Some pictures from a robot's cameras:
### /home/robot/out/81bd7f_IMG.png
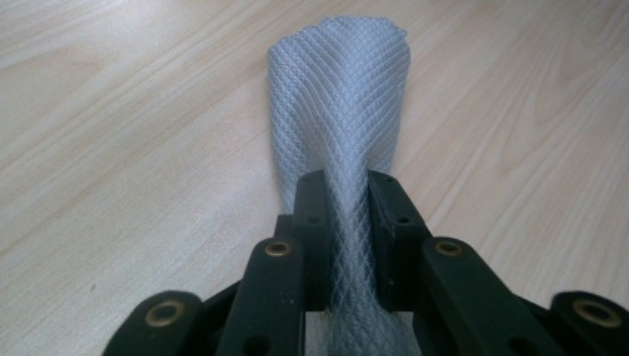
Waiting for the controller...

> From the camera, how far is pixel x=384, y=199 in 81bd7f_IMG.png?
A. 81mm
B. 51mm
A.
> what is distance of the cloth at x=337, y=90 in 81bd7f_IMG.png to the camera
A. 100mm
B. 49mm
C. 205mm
A.
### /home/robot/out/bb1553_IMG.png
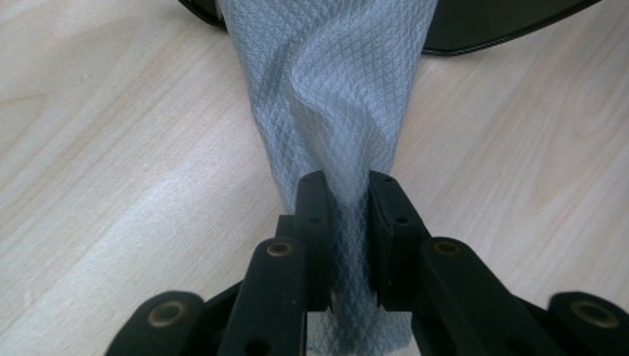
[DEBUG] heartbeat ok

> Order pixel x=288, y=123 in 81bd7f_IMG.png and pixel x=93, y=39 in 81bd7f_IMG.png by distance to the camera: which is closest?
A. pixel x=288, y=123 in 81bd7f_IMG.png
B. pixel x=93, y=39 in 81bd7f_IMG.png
A.
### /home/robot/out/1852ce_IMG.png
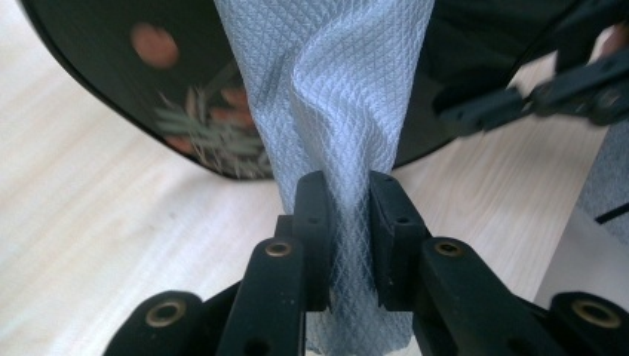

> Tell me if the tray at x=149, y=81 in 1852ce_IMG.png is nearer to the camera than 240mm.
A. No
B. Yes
B.
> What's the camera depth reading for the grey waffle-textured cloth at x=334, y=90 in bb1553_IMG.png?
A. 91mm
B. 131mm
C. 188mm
A.
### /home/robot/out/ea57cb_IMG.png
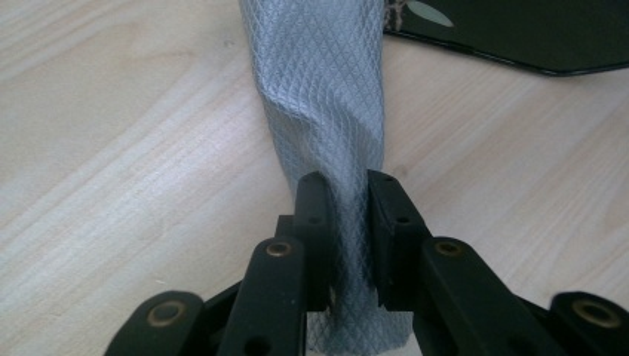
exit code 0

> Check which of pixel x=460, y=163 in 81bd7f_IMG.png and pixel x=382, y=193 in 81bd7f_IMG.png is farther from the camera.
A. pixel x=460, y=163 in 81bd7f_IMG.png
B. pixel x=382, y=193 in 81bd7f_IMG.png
A.
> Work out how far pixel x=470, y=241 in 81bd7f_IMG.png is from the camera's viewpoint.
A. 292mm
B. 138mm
B.
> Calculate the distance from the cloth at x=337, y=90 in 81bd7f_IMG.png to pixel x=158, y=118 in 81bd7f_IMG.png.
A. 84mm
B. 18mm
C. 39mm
A.
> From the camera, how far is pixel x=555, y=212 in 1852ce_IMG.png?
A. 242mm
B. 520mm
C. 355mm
A.
